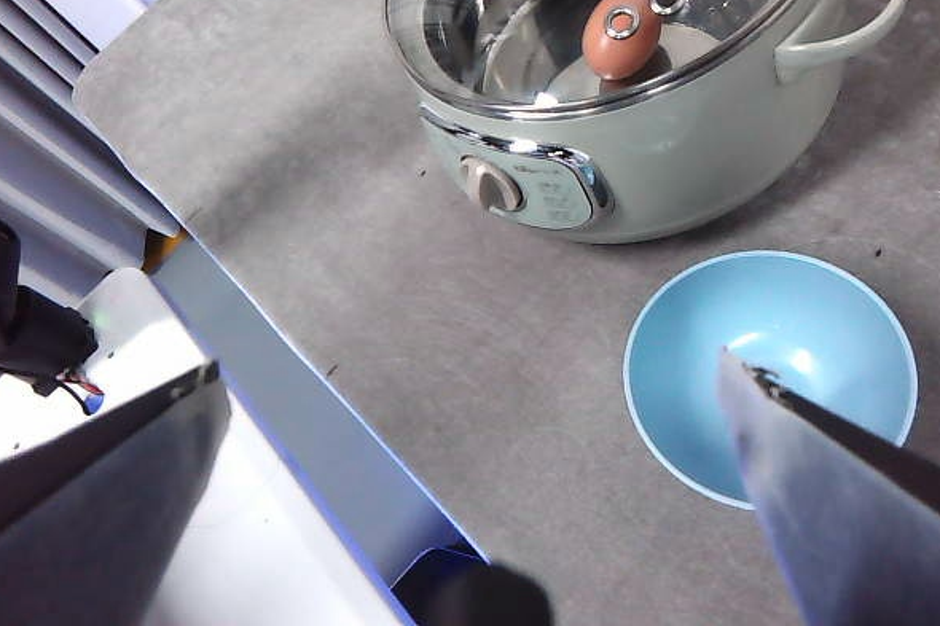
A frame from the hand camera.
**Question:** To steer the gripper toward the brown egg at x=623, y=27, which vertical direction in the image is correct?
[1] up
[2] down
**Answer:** [1]

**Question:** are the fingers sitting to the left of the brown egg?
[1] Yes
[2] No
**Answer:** [1]

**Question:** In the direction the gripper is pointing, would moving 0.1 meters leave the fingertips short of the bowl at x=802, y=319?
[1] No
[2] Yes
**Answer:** [2]

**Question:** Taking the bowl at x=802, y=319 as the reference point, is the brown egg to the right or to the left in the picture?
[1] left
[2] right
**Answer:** [1]

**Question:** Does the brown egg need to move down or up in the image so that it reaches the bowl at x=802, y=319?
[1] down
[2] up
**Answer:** [1]

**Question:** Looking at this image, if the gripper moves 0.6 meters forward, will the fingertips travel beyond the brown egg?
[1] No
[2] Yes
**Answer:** [2]

